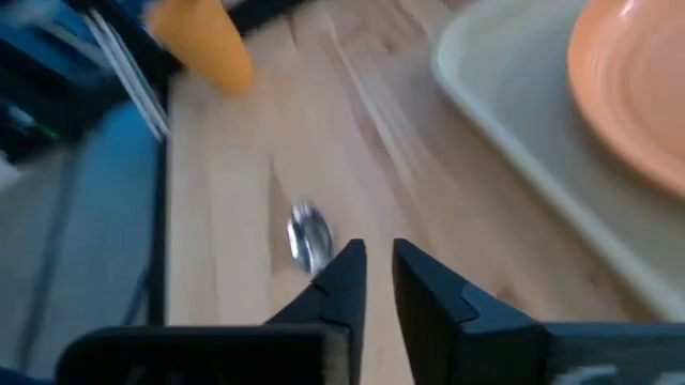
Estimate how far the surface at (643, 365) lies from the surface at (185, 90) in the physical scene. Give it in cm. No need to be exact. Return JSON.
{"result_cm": 54}
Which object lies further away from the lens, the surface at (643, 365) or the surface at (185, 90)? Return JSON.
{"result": "surface at (185, 90)"}
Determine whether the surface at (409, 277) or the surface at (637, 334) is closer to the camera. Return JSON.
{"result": "surface at (637, 334)"}
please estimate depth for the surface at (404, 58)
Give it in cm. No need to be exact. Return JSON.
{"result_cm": 35}
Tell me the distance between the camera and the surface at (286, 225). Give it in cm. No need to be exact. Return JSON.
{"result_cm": 30}
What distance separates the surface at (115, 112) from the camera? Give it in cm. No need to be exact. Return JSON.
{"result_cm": 52}
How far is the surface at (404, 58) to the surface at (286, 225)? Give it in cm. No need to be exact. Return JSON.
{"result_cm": 20}
